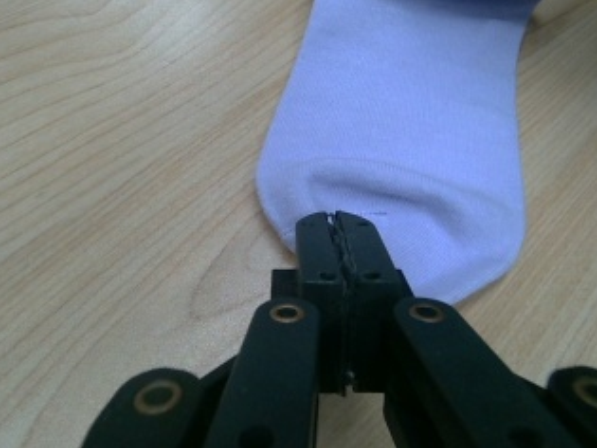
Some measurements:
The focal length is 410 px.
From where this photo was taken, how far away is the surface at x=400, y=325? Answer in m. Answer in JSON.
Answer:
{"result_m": 0.067}
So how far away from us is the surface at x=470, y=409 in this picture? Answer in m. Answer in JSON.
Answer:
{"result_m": 0.050}
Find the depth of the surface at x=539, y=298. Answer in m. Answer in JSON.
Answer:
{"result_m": 0.117}
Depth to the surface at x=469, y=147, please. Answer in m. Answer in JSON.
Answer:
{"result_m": 0.137}
